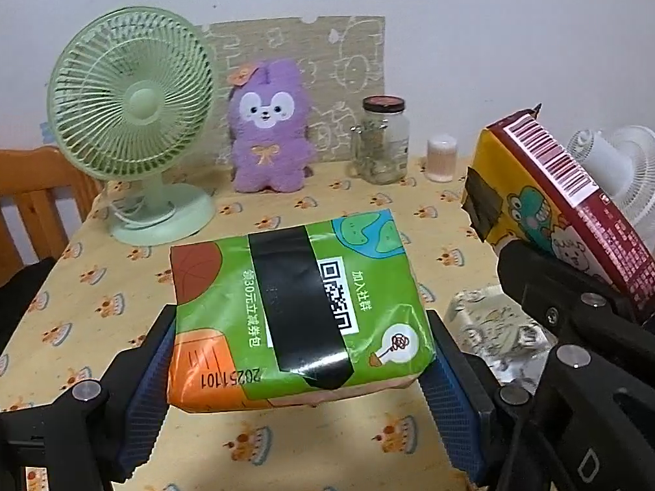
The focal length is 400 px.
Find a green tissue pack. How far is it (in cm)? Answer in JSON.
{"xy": [299, 307], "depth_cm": 10.5}
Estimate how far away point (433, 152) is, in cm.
66.9
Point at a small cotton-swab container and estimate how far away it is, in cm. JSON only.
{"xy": [440, 157], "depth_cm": 66.8}
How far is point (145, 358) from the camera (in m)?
0.09
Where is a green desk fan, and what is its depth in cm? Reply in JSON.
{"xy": [134, 117], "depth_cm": 42.5}
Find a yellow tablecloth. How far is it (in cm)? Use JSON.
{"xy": [280, 480], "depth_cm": 25.0}
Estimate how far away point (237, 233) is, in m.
0.57
